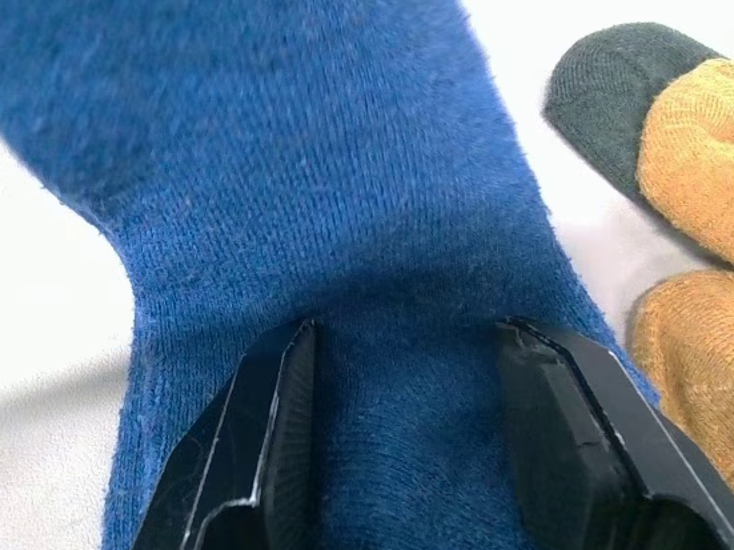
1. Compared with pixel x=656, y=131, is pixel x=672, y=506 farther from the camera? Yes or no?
no
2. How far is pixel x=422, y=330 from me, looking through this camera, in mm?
97
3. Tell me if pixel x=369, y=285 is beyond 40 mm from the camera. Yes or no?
yes
